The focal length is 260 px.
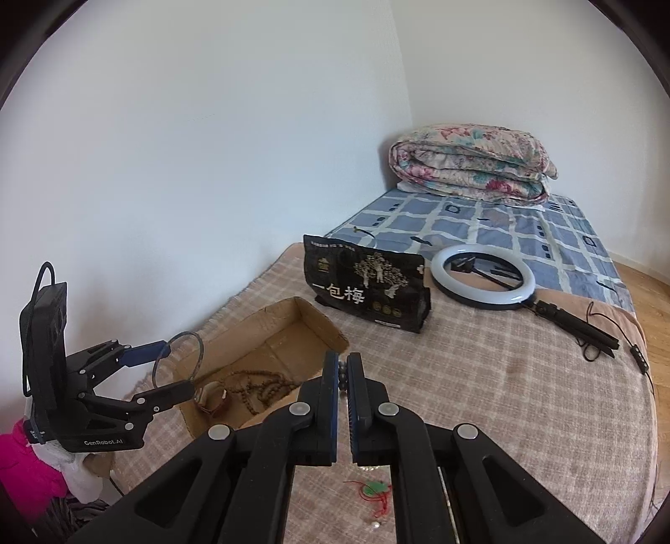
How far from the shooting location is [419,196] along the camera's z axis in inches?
41.07

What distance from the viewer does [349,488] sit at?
0.786 feet

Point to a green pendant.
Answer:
[374,487]

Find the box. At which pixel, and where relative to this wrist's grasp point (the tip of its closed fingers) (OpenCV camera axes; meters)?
[320,324], offset (-0.030, 0.019, 0.293)

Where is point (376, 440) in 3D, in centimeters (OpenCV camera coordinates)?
(1.1, 4.3, 6.4)

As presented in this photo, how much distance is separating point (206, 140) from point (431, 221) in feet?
2.339

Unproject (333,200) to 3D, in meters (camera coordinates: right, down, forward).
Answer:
(-0.012, -0.312, 0.848)

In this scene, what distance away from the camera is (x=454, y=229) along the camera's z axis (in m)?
0.735

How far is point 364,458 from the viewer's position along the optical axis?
0.199 ft

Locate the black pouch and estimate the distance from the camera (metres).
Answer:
[369,288], 0.437 metres

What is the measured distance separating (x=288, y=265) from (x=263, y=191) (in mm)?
206

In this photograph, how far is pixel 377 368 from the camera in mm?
383

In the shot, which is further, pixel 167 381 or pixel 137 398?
pixel 167 381

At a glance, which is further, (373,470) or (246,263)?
(246,263)

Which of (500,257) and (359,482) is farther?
(500,257)

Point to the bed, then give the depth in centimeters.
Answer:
(502, 376), 32.0 centimeters

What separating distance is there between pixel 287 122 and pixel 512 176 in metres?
0.871

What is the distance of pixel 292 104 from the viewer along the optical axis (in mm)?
578

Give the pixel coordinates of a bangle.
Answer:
(196, 341)

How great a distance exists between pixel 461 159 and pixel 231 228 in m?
0.918

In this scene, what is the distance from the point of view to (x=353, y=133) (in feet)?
2.753

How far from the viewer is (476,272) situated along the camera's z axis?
53.5 centimetres
